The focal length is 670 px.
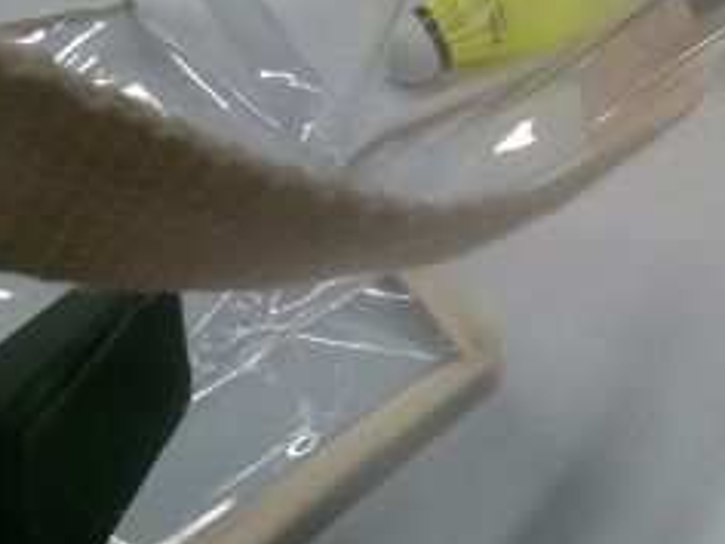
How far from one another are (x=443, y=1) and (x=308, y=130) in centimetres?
7.9

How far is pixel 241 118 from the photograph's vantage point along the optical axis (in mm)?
257

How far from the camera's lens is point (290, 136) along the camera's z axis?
0.252 meters

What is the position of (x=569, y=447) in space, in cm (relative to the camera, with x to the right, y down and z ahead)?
(5.4, 4.5, 17.0)

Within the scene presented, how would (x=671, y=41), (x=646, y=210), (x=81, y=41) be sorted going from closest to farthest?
(x=671, y=41) < (x=646, y=210) < (x=81, y=41)

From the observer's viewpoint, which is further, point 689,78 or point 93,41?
point 93,41

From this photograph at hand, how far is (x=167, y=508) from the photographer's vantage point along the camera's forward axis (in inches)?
6.02

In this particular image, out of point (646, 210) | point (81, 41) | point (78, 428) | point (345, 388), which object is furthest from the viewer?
point (81, 41)

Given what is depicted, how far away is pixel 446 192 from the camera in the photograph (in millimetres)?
233

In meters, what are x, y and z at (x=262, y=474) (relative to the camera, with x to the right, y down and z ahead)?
(-0.023, 0.047, 0.159)

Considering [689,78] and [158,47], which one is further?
[158,47]

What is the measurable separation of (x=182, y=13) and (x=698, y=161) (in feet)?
0.771

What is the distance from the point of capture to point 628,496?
6.36 inches

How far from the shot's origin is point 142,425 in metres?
0.082

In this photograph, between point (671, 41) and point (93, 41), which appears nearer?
point (671, 41)

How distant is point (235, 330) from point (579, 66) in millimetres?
110

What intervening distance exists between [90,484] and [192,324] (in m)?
0.114

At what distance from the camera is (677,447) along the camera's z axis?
17.1cm

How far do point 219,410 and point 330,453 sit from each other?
0.032 m

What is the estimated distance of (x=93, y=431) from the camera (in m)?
0.071

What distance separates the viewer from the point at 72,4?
29.6 cm

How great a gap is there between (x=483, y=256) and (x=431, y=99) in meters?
0.092

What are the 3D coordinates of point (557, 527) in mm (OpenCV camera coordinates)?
(46, 60, 156)
